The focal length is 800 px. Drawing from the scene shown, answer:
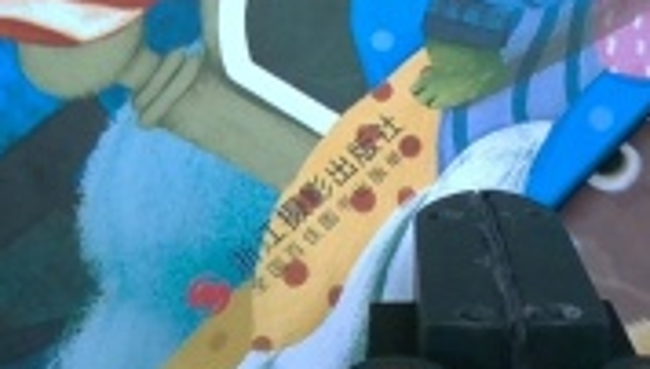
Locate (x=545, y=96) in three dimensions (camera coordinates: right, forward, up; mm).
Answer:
(29, 101, 11)

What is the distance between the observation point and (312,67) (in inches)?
4.08

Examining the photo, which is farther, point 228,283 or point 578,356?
point 228,283

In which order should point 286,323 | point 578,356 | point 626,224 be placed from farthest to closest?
point 626,224
point 286,323
point 578,356

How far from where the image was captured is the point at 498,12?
0.107 m

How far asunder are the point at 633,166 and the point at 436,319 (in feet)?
0.200

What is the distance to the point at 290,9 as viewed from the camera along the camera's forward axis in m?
0.109

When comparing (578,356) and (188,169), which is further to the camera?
(188,169)

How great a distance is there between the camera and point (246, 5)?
0.110m

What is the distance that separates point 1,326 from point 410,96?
0.055 metres

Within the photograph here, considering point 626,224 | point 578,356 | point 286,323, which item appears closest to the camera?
point 578,356

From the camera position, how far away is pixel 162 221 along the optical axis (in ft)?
0.320

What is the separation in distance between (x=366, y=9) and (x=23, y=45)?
0.045 metres

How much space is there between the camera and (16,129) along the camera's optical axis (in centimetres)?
10.4

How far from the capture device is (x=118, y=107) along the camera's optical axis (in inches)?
4.09

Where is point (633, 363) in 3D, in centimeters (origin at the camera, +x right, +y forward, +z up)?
(2.9, 7.0, -1.7)

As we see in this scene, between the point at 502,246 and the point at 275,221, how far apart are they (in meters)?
0.028

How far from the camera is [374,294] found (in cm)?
9.0

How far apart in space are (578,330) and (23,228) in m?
0.066

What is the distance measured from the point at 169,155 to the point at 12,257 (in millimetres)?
22

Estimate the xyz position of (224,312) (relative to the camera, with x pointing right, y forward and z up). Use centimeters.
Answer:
(-1.1, 9.2, -1.5)

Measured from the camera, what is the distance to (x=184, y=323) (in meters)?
0.092
